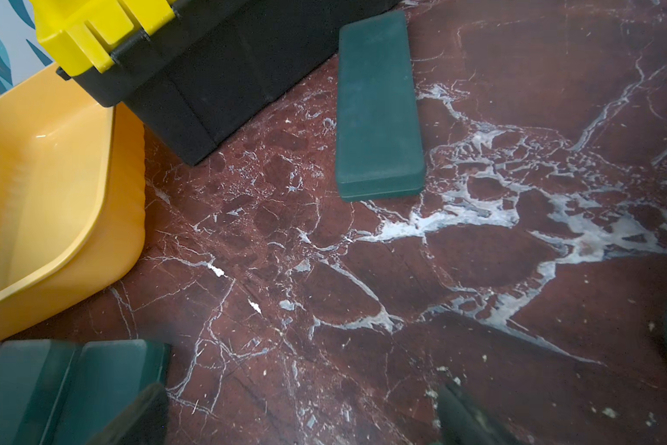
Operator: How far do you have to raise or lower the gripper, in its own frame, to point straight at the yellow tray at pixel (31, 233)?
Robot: Down 8.2 cm
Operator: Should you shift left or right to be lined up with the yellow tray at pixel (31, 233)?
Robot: Left
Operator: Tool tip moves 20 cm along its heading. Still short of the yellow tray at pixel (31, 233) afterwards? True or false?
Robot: True
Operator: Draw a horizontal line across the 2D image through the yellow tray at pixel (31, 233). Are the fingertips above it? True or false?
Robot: False
